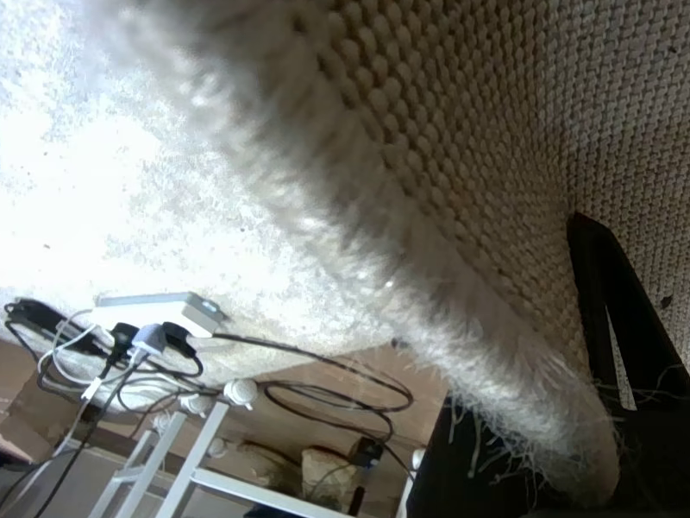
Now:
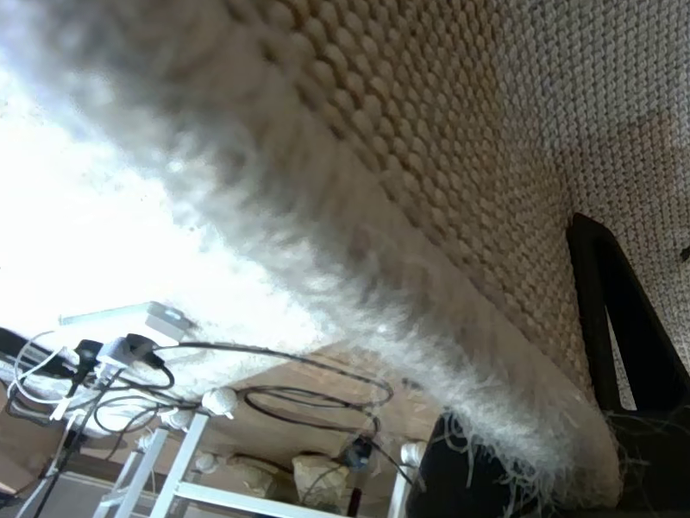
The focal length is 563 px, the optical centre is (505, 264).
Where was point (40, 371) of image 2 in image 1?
[72, 347]
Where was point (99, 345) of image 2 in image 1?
[135, 330]
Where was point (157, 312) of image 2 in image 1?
[194, 302]
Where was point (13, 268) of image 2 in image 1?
[60, 247]
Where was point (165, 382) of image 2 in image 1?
[194, 370]
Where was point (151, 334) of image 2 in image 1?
[186, 324]
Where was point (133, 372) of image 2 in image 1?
[162, 357]
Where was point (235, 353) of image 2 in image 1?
[264, 348]
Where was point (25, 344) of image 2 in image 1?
[63, 321]
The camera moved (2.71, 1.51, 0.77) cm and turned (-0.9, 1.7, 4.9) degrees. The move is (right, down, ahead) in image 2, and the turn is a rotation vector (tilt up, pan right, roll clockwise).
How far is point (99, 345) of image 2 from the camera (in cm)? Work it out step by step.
Same point in image 1: (135, 330)
Lens distortion: small
Without the rotation = (135, 330) rotated by (0.9, -1.7, -4.9) degrees = (118, 355)
Disparity in x = 118 - 99 = 19 px
Pixels from centre = 118 - 505 = -387 px
Depth = (focal length * move right - pixels from centre * move ahead) / disparity = (563 * 2.71 - (-387) * 0.77) / 19 = (1525.73 - (-297.99)) / 19 = 1823.72 / 19 = 96.0 cm
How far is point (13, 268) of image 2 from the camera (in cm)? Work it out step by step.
Same point in image 1: (60, 247)
Lens distortion: too large to triangulate
Depth by eye: about 91.0 cm
